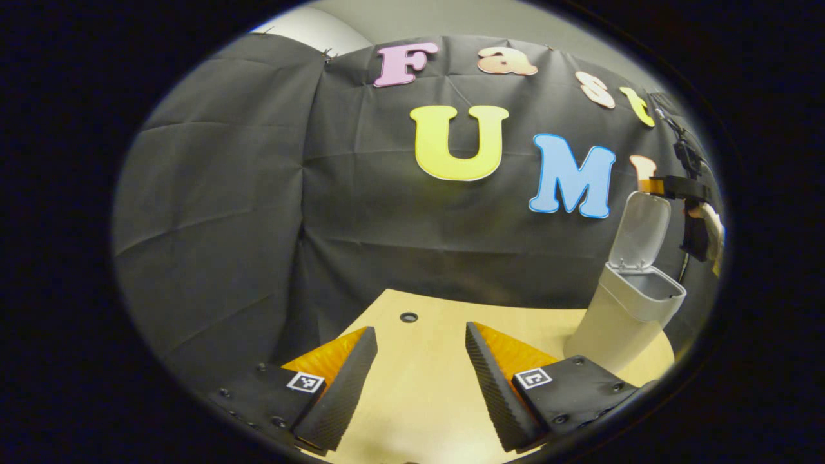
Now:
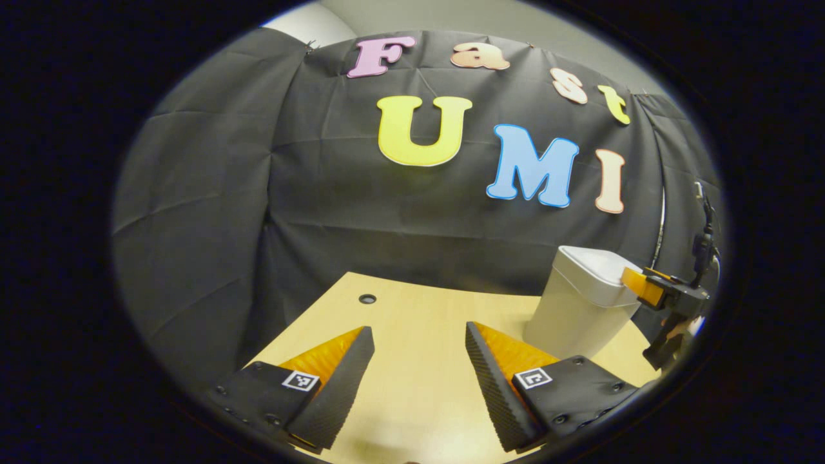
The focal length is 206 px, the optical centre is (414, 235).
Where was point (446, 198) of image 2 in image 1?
[489, 213]
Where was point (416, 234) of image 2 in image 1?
[458, 251]
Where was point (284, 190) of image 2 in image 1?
[318, 205]
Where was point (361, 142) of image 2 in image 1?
[397, 156]
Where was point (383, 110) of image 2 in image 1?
[417, 121]
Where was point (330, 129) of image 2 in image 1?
[363, 142]
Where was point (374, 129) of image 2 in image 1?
[410, 141]
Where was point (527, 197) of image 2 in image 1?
[569, 209]
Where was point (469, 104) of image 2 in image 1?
[505, 113]
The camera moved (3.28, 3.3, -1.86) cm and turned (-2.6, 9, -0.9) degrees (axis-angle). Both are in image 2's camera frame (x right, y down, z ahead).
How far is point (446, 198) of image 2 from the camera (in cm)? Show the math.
In image 1: (489, 213)
Lens distortion: small
Without the rotation = (489, 213) rotated by (2.6, -9, 0.9) degrees = (455, 206)
Disparity in x = 455 − 446 = 9 px, too small to triangulate
Estimated depth ≈ 65.3 cm
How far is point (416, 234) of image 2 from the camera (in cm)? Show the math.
In image 1: (458, 251)
Lens distortion: small
Without the rotation = (458, 251) rotated by (2.6, -9, 0.9) degrees = (425, 242)
Disparity in x = 425 − 416 = 9 px, too small to triangulate
Estimated depth ≈ 70.4 cm
